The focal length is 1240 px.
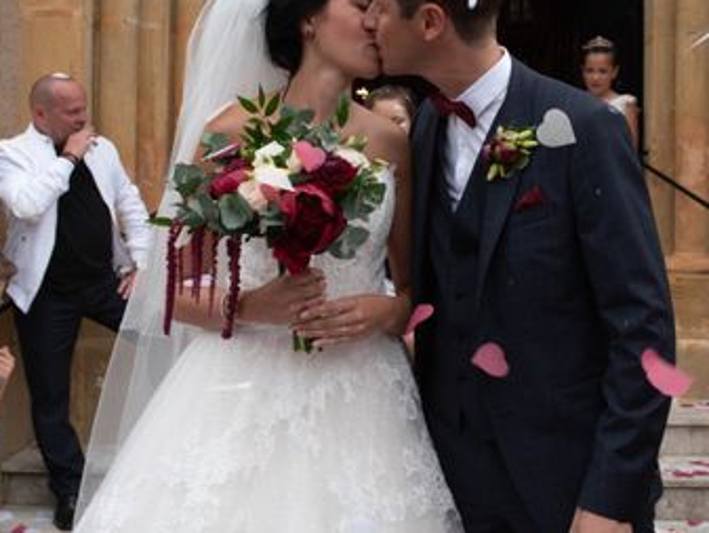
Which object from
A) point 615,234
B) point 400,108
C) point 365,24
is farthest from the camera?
point 400,108

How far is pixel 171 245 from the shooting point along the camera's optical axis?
8.83 feet

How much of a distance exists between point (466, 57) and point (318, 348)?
0.71m

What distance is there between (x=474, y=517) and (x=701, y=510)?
3.26 m

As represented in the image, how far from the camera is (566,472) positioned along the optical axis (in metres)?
2.47

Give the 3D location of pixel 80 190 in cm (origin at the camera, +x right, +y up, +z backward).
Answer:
(-123, 34, -564)

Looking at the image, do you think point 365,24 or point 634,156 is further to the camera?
point 365,24

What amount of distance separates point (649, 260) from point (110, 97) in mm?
4677

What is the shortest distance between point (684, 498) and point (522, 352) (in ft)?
11.3

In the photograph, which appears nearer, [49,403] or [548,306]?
[548,306]

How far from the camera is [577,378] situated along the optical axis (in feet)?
8.13

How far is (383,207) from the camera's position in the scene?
112 inches

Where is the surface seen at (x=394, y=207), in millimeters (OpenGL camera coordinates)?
(92, 136, -2867)

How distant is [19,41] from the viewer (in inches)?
246

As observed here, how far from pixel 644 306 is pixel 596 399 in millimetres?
242

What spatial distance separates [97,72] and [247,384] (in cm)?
420

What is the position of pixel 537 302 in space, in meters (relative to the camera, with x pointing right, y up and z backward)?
(0.36, -0.07, -2.46)

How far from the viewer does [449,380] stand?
2.68 meters

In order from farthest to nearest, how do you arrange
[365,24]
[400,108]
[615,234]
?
1. [400,108]
2. [365,24]
3. [615,234]

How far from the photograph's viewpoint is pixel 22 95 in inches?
246

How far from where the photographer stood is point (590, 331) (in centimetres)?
248

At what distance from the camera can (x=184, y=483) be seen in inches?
103

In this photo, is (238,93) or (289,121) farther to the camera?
(238,93)
